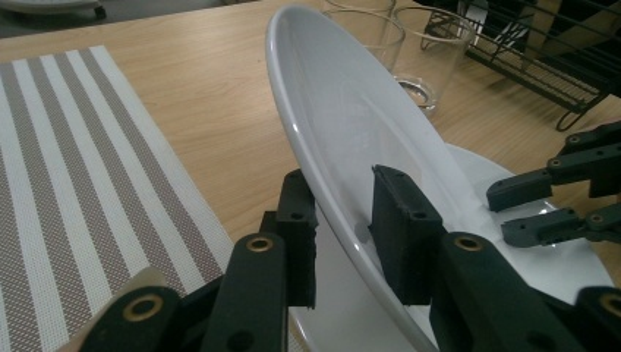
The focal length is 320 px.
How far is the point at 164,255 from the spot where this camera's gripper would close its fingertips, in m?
0.14

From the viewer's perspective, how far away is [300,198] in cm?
8.5

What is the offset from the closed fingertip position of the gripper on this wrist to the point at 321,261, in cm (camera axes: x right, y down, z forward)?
(-0.4, 4.4, 7.6)

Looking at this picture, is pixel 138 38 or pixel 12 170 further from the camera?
pixel 138 38

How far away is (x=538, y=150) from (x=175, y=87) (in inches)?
14.32

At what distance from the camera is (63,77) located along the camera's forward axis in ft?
1.00

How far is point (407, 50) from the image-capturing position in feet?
0.89

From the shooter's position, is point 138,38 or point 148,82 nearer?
point 148,82

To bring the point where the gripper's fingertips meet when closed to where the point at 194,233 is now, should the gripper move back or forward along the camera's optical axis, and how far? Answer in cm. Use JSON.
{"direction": "forward", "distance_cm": 9.4}

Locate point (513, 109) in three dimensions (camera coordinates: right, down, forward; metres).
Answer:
(0.228, -0.075, 0.356)

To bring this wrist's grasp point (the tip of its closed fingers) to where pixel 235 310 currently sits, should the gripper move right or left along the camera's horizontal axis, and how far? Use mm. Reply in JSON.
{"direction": "left", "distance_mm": 22}

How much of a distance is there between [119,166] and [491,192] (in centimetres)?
27.3

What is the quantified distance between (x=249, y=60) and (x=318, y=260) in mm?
263

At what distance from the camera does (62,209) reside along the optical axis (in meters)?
0.21

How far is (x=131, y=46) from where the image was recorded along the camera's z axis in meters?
0.36

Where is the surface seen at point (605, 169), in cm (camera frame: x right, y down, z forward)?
(19.3, -0.4, 20.7)

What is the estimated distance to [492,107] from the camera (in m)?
0.35

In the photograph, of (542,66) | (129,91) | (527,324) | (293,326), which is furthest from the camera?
(542,66)

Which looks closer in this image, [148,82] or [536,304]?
[536,304]

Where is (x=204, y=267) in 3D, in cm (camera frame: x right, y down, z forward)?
(-6.5, 5.6, 19.3)

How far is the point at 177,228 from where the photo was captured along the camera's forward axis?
209 mm

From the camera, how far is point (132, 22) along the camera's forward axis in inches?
15.60

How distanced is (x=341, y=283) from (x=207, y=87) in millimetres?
238

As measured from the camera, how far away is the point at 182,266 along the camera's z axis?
192mm

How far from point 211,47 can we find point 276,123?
6.20 inches

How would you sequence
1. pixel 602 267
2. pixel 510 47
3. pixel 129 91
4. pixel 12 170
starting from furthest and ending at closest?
pixel 510 47
pixel 129 91
pixel 12 170
pixel 602 267

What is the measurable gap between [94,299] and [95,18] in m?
1.92
